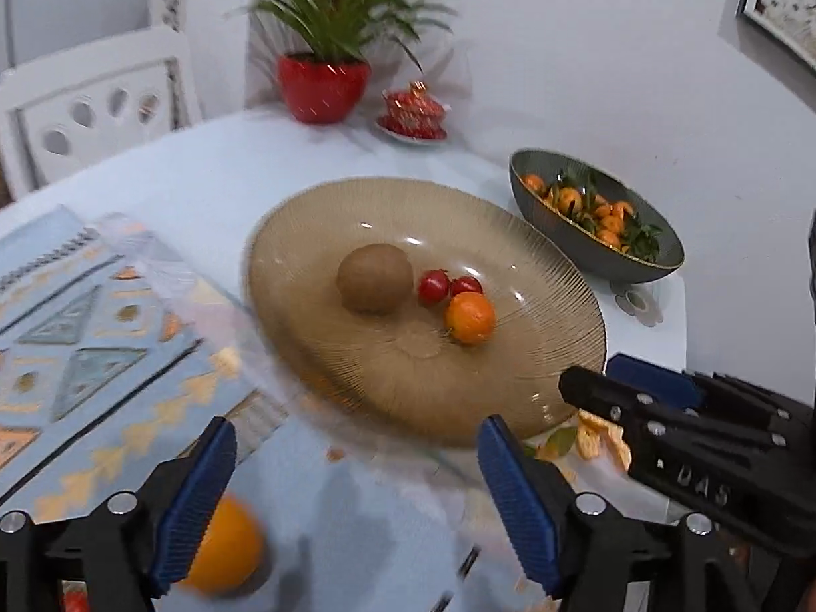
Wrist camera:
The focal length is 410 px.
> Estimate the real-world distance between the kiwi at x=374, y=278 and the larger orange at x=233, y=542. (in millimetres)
218 mm
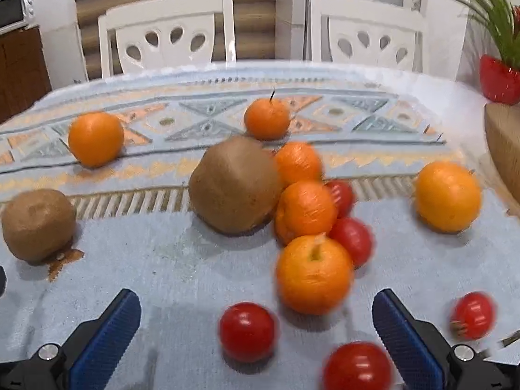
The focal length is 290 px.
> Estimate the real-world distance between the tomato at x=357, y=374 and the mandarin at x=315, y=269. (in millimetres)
53 mm
